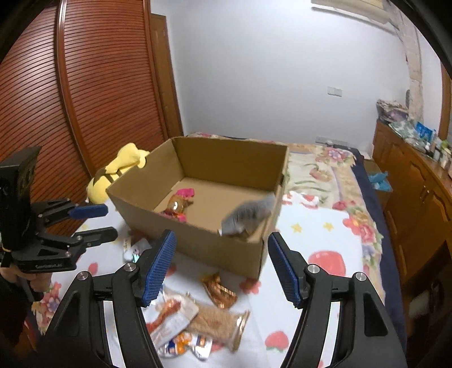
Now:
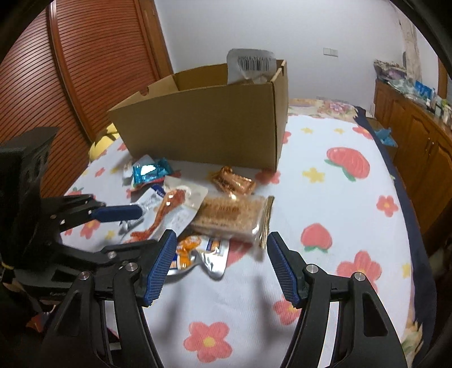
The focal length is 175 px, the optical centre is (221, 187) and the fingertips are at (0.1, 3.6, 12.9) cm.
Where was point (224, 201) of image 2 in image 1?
[211, 313]
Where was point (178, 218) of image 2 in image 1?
[175, 320]
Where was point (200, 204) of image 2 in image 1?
[192, 317]
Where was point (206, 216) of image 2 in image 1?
[196, 323]
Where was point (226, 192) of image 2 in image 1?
[213, 301]
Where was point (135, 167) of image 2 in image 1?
[134, 252]
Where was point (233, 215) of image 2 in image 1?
[216, 326]
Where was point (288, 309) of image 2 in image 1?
out of view
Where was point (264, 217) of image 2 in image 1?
[238, 330]
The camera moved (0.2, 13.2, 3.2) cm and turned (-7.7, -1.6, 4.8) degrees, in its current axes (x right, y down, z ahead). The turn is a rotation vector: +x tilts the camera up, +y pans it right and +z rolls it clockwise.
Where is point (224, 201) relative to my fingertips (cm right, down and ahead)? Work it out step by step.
Same point in image 1: (211, 313)
Lens distortion: too large to triangulate
Depth ≈ 18.3 cm
Right of the camera = (x - centre x) * depth / focal length = (224 - 221) * 18.3 / 175 = 0.3 cm
Down from the camera = (y - centre y) * depth / focal length = (201 - 187) * 18.3 / 175 = 1.5 cm
From the fingertips = (right, down, depth) - fingertips = (0.3, 1.5, 18.3) - (0.1, 3.6, 12.9) = (0.2, -2.1, 5.4) cm
Between the fingers? no
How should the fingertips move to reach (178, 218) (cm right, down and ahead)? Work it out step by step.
Same point in image 1: (175, 320)
Lens distortion: too large to triangulate
Depth ≈ 17.5 cm
Right of the camera ≈ -4.5 cm
Down from the camera ≈ 3.2 cm
From the fingertips = (right, down, depth) - fingertips = (-4.5, 3.2, 17.5) - (0.1, 3.6, 12.9) = (-4.6, -0.4, 4.6) cm
Between the fingers? no
